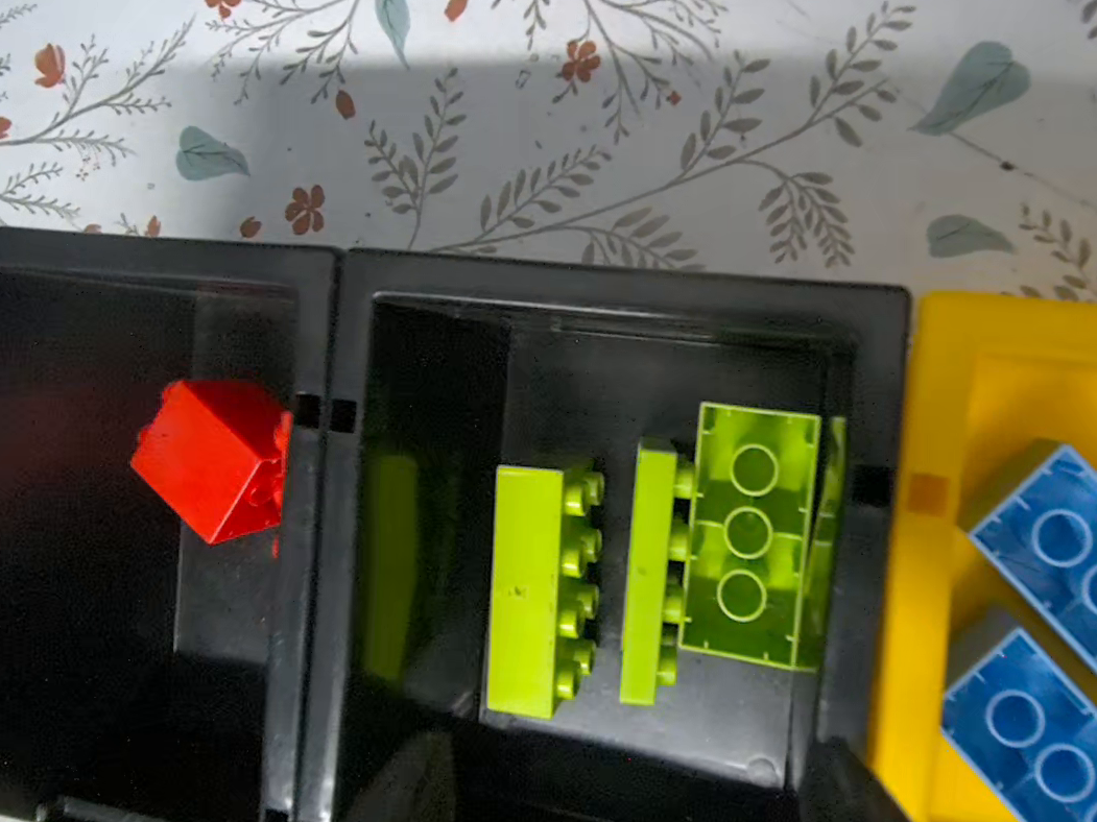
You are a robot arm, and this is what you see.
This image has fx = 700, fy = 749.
(1) How wide is the green lego at (535, 662) from the gripper's point of view?
A: 0.018 m B: 0.032 m C: 0.056 m
Solution: B
(2) Give me the depth of the green lego at (535, 662).
A: 0.064 m B: 0.111 m C: 0.192 m
Solution: C
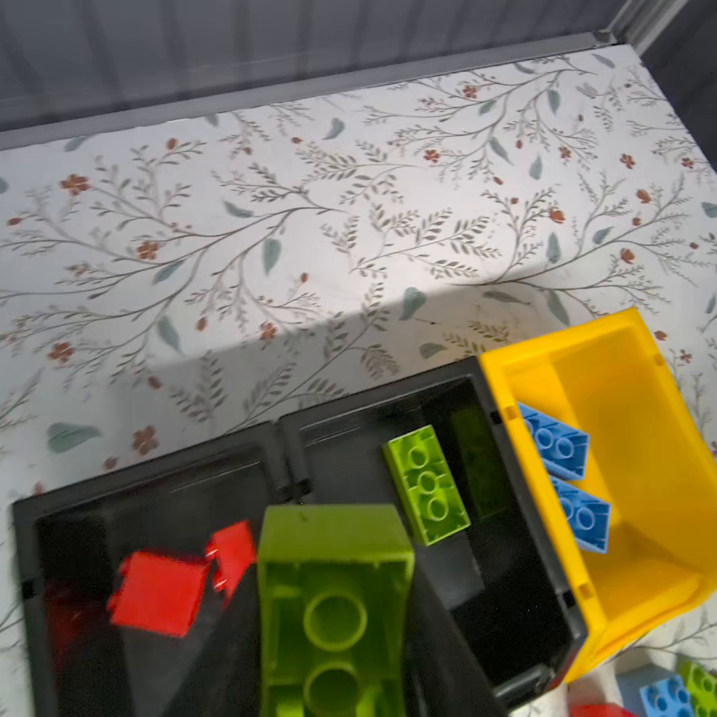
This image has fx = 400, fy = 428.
(3) How wide is the red lego at (157, 598) from the gripper's point of view?
A: 0.042 m B: 0.074 m C: 0.131 m D: 0.024 m
Solution: A
(4) Give me the depth of the red lego at (157, 598).
A: 0.401 m B: 0.058 m C: 0.111 m D: 0.211 m
Solution: D
